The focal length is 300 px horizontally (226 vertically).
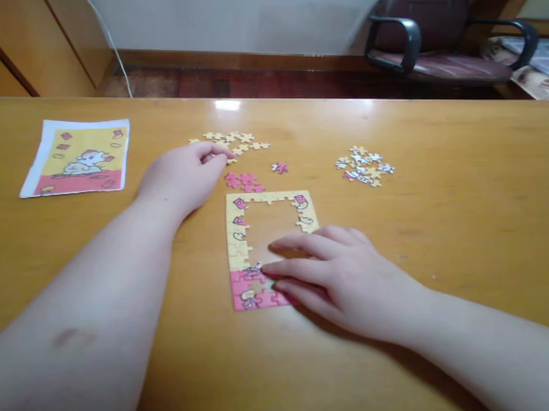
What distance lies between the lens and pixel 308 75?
1.64 metres

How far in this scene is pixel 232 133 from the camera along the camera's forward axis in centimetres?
40.3

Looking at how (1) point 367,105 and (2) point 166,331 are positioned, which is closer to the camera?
(2) point 166,331

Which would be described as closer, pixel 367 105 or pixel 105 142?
pixel 105 142

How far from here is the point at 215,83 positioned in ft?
5.03

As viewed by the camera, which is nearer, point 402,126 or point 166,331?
point 166,331

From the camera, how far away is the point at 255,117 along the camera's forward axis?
16.99 inches

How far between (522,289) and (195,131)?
443 mm

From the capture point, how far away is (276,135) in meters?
0.42

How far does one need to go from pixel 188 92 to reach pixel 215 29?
17.96 inches

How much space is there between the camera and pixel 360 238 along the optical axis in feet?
0.98

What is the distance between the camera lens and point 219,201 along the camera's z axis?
347 millimetres

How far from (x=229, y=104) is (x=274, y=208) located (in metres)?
0.24

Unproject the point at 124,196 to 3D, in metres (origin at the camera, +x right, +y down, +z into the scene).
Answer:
(-0.174, -0.013, 0.338)

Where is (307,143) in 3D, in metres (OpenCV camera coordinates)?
(0.048, -0.120, 0.416)

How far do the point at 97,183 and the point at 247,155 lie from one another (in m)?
0.19

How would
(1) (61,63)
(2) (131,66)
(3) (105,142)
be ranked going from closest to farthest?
(3) (105,142) → (1) (61,63) → (2) (131,66)

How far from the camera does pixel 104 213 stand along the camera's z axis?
12.80 inches

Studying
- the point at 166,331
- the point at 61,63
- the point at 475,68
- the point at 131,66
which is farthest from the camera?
the point at 131,66

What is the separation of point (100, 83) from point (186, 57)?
1.839ft

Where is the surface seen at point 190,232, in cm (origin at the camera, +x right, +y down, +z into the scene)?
(-9.1, 3.7, 33.0)

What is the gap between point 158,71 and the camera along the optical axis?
5.079 ft

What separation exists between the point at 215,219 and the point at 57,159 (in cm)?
22.6
